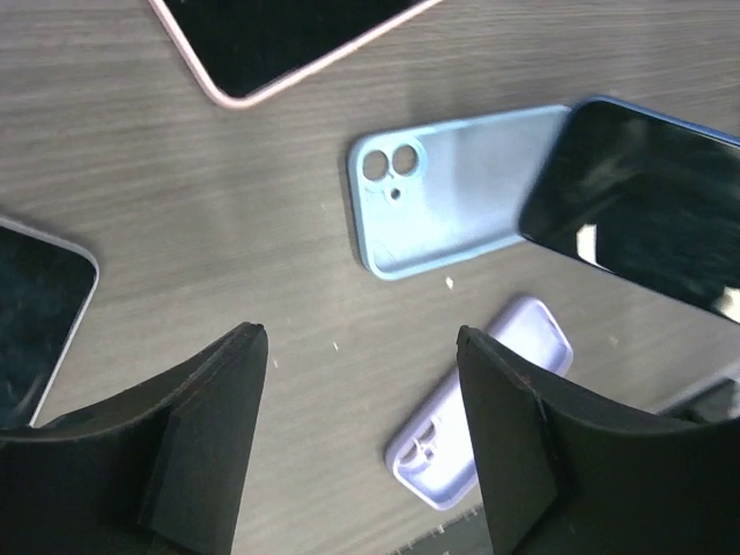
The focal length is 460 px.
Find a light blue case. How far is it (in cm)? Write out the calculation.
Location: (441, 214)
Opposite edges: (454, 120), (477, 256)
Apparent size = sqrt((477 - 454)^2 + (256 - 120)^2) = 138 px
Real size: about 8.1 cm
Distance from the camera = focal length * real size / apparent size = 460 * 8.1 / 138 = 27.0 cm
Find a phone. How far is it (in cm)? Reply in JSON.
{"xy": [248, 49], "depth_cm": 18.6}
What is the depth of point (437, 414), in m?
0.297
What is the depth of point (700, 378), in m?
0.466
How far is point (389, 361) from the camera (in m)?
0.275
